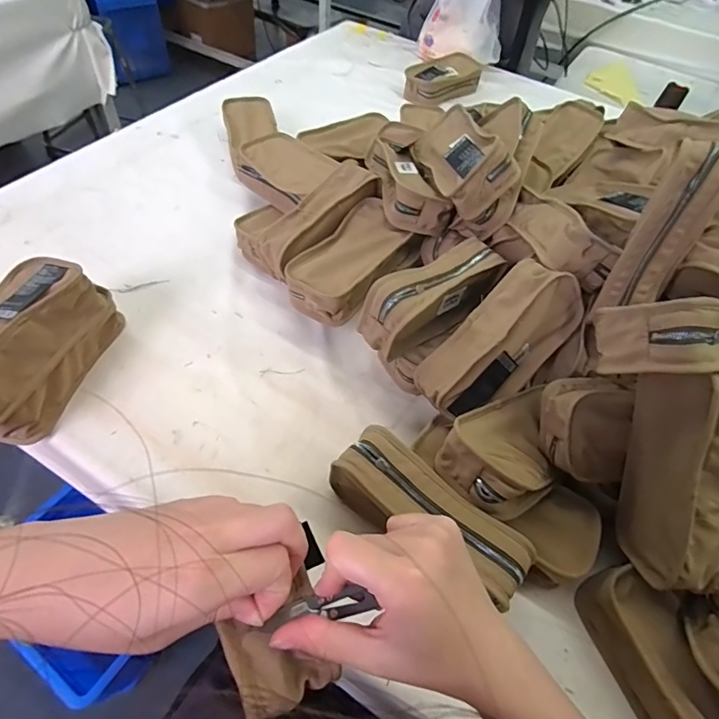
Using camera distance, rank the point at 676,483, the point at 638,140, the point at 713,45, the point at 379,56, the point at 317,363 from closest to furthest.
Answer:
the point at 676,483 < the point at 317,363 < the point at 638,140 < the point at 379,56 < the point at 713,45

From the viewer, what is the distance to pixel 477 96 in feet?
3.376

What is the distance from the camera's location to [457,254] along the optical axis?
524 millimetres

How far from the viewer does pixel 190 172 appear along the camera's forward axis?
76.0 centimetres

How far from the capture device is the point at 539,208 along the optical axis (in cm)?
51.4

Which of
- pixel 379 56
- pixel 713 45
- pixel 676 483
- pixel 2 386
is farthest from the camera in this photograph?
pixel 713 45

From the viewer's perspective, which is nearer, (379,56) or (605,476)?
(605,476)

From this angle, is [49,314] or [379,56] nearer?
[49,314]

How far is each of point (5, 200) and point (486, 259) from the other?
0.719 metres

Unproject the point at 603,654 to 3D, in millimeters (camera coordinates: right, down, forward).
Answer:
(221, 267, 401)

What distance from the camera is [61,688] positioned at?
0.759 meters

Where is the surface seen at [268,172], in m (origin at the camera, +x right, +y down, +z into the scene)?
(-0.133, -0.273, 0.645)

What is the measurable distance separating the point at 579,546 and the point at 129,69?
2.672m

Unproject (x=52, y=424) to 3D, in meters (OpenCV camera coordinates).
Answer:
(-0.327, 0.070, 0.473)

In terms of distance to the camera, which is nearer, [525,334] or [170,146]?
[525,334]

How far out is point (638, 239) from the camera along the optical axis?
420mm

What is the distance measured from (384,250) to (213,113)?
551mm

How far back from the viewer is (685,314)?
1.049ft

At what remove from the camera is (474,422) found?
0.420 metres

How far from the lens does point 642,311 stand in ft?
1.111

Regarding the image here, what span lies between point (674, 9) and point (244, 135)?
5.916 feet

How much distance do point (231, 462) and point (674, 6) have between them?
2.192m
